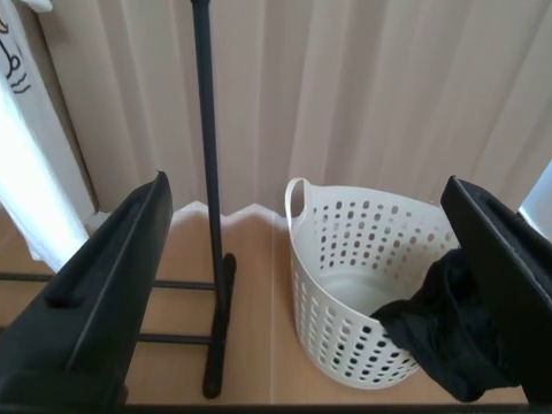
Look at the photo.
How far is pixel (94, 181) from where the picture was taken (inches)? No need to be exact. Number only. 45
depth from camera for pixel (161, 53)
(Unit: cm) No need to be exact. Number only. 94
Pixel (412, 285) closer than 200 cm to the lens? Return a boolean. true
